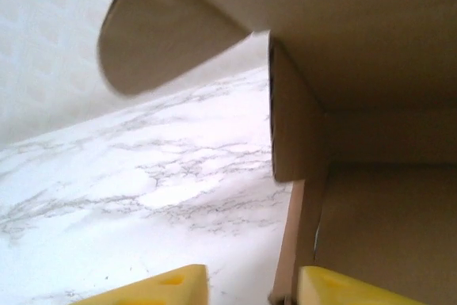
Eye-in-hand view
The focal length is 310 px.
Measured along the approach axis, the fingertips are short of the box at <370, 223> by 97 mm.
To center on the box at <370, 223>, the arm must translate right.
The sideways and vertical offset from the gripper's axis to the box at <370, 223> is 74 mm right and 49 mm down.
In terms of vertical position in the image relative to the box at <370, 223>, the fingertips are further down.
